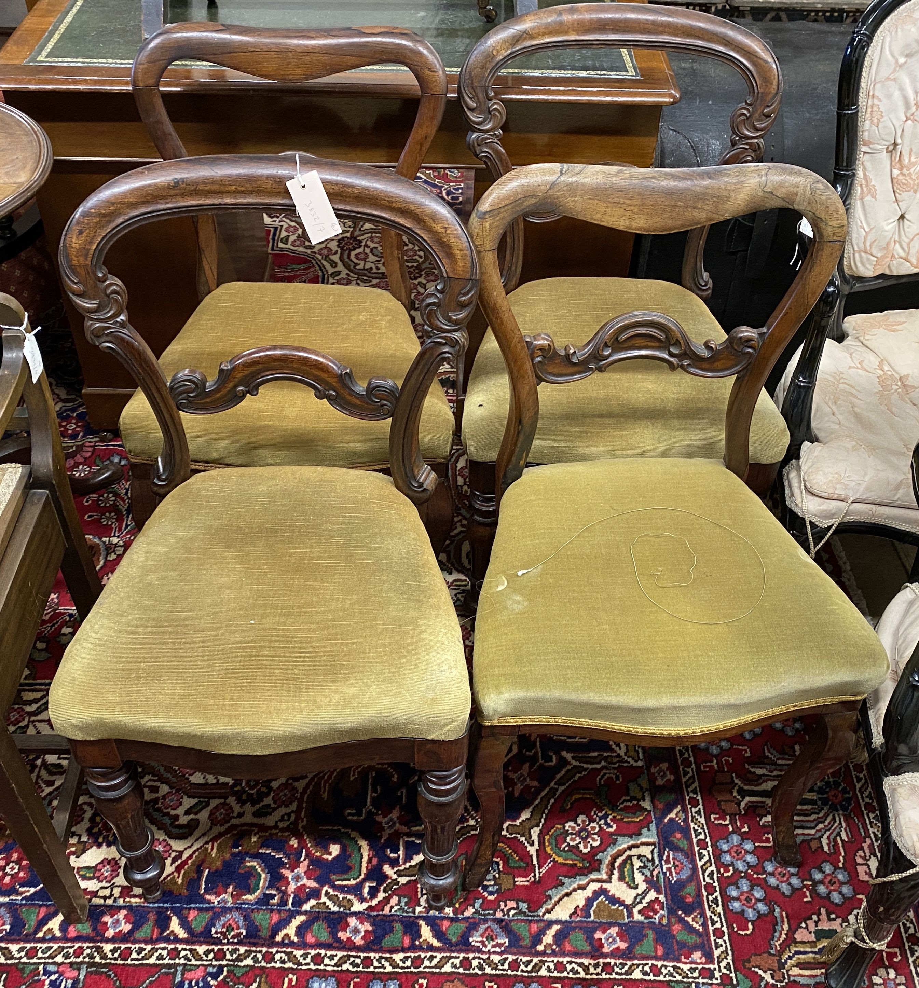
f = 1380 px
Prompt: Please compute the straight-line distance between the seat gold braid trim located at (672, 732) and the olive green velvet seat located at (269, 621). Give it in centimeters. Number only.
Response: 47.0

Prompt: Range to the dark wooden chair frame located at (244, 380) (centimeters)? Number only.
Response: 165.1

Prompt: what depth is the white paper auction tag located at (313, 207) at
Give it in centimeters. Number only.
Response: 147.5

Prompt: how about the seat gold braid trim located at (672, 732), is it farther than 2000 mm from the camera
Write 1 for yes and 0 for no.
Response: 0

